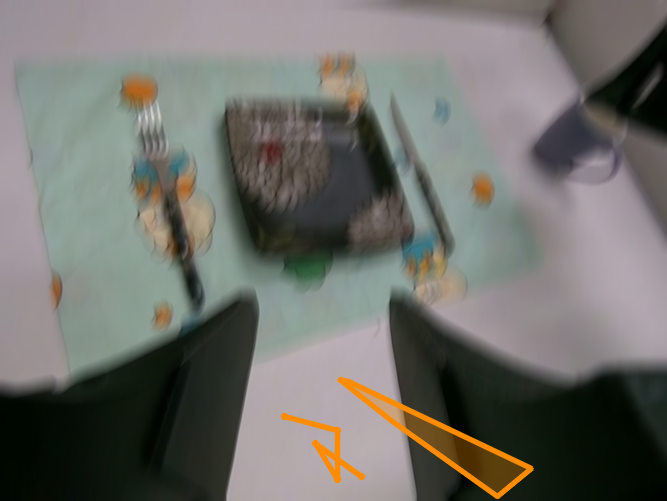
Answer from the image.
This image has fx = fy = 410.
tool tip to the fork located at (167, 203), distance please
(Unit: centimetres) 30.6
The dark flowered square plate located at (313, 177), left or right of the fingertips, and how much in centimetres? left: 2.0
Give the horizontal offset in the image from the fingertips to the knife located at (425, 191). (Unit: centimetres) right: 12.2
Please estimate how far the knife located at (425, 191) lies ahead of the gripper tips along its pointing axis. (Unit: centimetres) 31.4
